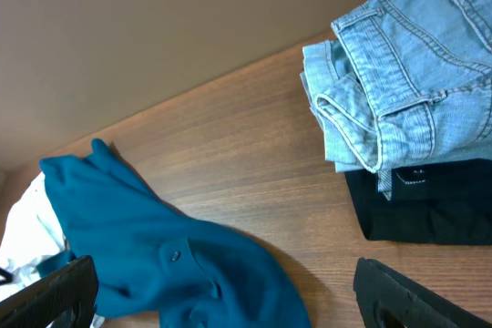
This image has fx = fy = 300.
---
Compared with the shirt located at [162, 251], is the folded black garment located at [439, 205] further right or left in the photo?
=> right
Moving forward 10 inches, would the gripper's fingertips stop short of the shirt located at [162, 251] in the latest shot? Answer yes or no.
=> no
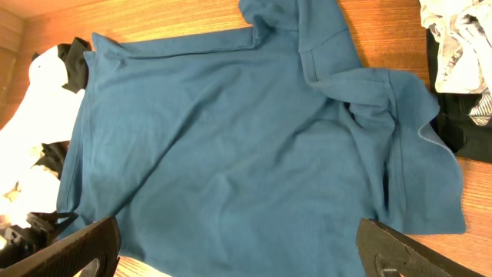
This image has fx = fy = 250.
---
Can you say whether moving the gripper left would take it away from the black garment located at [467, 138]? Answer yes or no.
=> yes
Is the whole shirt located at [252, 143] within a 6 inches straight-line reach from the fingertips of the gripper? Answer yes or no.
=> no
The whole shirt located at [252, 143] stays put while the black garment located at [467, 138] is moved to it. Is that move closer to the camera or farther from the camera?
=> farther
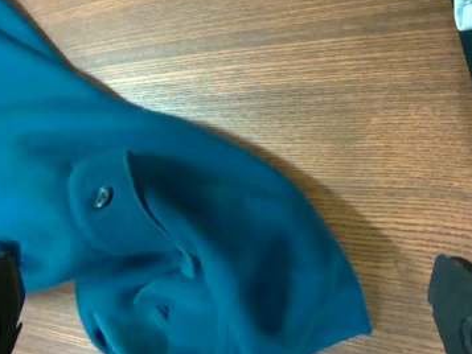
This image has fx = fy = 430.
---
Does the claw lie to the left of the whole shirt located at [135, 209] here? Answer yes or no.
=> no
